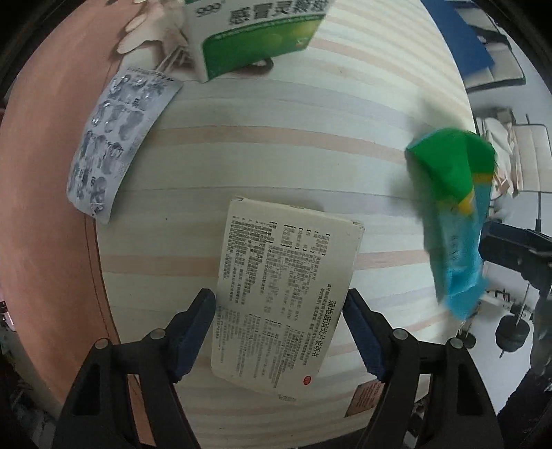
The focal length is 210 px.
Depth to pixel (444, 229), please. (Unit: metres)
Looks like 0.209 m.

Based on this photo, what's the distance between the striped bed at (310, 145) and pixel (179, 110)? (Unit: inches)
Just about 4.6 in.

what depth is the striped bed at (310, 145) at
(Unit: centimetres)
It's roughly 16.6 cm from the lens.

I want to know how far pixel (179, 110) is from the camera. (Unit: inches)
The camera is 5.5 in from pixel (179, 110).

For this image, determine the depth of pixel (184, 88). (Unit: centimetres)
Roughly 13.9 cm from the viewpoint.

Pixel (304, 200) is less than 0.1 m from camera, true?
No

